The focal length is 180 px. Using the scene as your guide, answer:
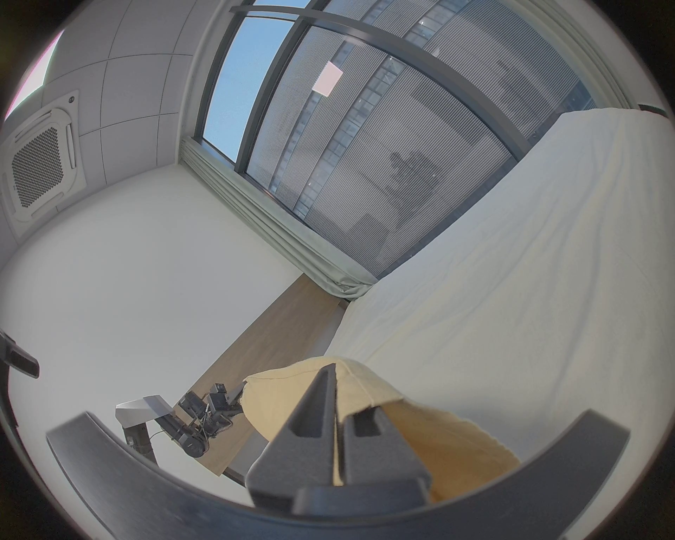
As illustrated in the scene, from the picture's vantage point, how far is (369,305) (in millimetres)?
1111

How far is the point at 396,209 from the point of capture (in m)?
1.162

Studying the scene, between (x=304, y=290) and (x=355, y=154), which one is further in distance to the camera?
(x=304, y=290)

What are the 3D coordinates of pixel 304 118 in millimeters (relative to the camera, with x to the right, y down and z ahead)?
(-238, -1054, 1048)

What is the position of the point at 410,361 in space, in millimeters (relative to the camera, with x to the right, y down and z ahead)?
(202, 259, 469)

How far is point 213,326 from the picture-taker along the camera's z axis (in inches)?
37.87

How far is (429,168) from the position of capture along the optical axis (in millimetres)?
947

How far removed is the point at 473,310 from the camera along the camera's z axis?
0.397m

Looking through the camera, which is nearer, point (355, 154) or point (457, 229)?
point (457, 229)

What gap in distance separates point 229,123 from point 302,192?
1.064 metres

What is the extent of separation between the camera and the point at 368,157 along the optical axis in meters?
1.057

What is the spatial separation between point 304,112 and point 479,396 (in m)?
1.608

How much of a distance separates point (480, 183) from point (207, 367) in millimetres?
1891

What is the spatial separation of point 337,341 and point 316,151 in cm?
128.2

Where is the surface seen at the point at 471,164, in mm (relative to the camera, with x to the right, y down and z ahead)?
(768, -609, 829)

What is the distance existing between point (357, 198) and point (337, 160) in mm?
300

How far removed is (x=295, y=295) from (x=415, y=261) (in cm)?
86.1

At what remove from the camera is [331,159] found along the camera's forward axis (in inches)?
45.24

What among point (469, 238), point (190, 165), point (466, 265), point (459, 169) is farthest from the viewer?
point (190, 165)

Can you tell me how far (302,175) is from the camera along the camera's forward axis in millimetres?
1291

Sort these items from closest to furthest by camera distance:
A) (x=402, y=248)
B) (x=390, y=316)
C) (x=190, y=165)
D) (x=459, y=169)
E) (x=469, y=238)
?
(x=469, y=238) < (x=390, y=316) < (x=459, y=169) < (x=402, y=248) < (x=190, y=165)

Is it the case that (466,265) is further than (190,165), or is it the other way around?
(190,165)

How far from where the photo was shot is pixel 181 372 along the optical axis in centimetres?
72.8
